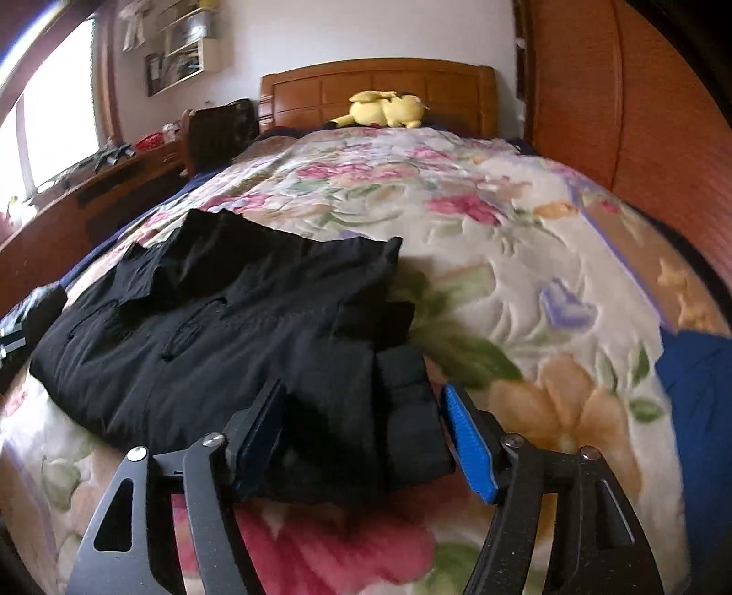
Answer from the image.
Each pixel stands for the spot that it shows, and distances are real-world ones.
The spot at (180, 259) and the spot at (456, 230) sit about 36.5 centimeters from each other.
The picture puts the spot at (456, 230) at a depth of 38.2 centimeters.
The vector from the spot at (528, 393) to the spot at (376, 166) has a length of 74.0 centimeters.
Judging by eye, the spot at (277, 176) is 74.0 centimeters from the camera.
